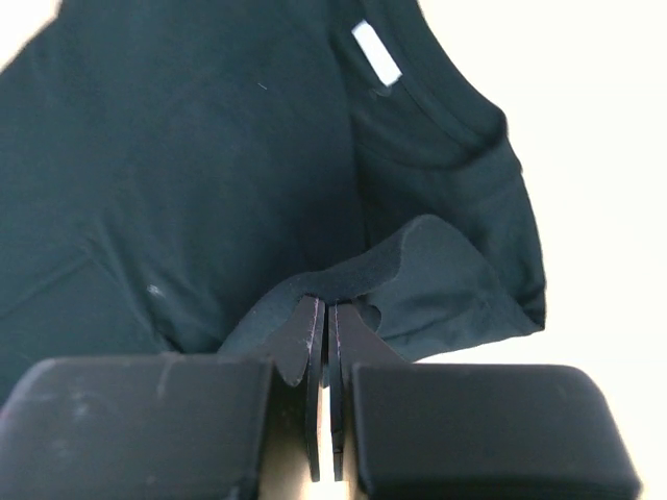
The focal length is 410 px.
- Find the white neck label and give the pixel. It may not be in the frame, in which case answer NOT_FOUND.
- (375,52)
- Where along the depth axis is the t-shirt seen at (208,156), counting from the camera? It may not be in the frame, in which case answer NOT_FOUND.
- About 272 mm
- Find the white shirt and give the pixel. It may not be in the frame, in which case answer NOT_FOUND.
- NOT_FOUND
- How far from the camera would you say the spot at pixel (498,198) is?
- About 245 mm
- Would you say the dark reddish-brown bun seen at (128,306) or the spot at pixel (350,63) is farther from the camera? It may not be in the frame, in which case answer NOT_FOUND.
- NOT_FOUND
